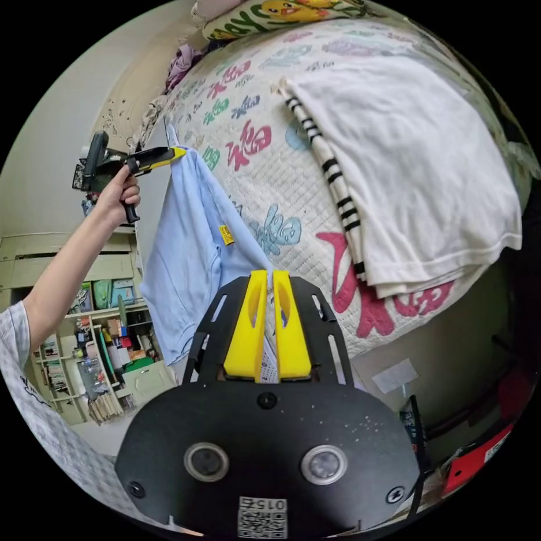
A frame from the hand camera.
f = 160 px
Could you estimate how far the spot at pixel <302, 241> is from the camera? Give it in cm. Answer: 27.9 centimetres
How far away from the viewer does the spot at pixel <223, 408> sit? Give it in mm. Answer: 40 millimetres
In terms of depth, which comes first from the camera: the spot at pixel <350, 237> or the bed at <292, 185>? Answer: the spot at pixel <350, 237>
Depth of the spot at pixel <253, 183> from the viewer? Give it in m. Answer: 0.332 metres
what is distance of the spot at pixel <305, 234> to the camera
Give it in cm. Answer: 27.8 centimetres
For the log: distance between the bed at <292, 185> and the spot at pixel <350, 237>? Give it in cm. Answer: 14.8 centimetres
